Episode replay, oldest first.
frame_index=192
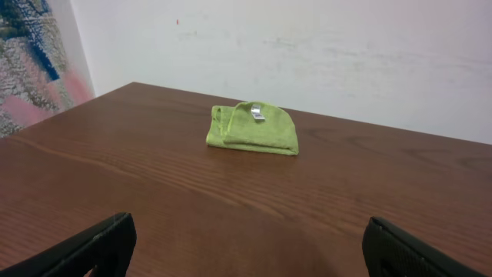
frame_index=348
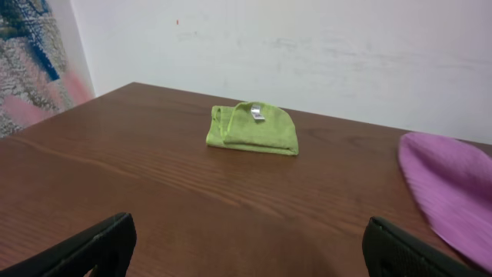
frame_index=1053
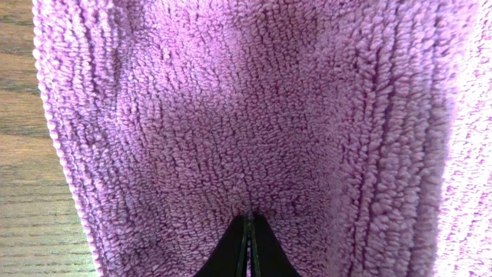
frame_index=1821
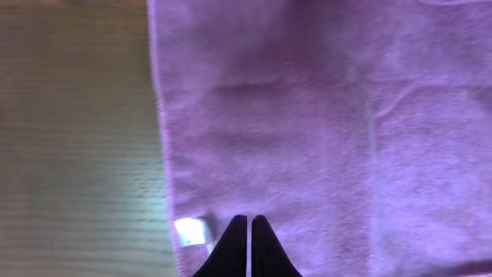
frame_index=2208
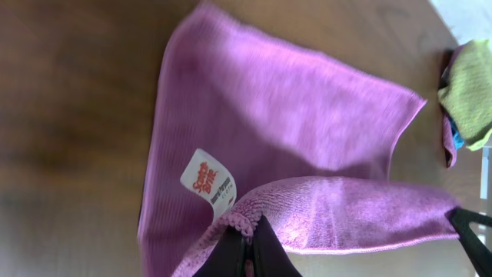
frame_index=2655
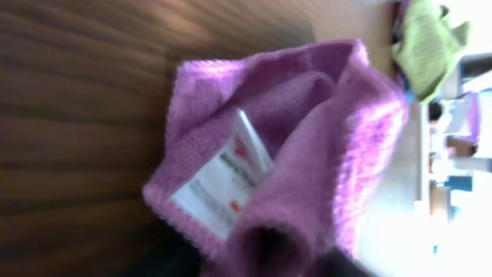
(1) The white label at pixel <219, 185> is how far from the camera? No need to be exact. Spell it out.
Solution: eight centimetres
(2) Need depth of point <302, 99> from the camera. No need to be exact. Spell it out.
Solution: ten centimetres
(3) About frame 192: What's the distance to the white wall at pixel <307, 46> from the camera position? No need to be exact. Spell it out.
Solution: fifty-nine centimetres
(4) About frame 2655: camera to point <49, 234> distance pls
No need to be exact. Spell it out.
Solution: six centimetres
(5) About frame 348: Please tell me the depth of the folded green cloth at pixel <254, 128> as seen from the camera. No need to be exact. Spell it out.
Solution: forty-seven centimetres
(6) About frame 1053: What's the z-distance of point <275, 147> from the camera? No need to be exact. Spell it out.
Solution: nine centimetres
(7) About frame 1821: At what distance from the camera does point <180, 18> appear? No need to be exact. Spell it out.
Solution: fifteen centimetres
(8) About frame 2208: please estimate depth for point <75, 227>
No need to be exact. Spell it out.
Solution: twelve centimetres
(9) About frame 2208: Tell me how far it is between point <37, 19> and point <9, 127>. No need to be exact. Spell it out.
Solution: five centimetres
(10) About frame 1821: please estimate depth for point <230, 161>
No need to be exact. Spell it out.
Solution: seventeen centimetres
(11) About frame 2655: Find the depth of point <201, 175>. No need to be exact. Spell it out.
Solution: eight centimetres
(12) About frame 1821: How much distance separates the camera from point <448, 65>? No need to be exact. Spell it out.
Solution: seventeen centimetres
